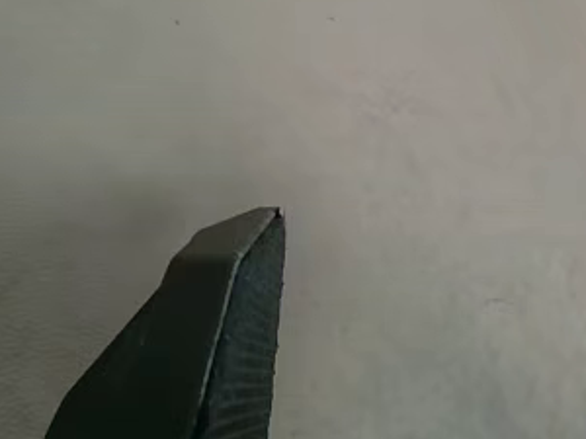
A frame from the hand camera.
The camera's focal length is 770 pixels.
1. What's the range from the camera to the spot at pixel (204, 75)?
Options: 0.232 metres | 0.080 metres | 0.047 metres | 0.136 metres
0.136 metres
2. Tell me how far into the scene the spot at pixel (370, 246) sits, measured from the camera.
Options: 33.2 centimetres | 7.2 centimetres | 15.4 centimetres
15.4 centimetres
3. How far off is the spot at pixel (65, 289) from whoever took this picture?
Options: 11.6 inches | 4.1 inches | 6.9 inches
4.1 inches
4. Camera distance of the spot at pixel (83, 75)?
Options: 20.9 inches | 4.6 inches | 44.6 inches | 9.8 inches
4.6 inches
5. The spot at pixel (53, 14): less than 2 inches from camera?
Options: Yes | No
No
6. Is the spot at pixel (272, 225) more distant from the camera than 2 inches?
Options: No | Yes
Yes
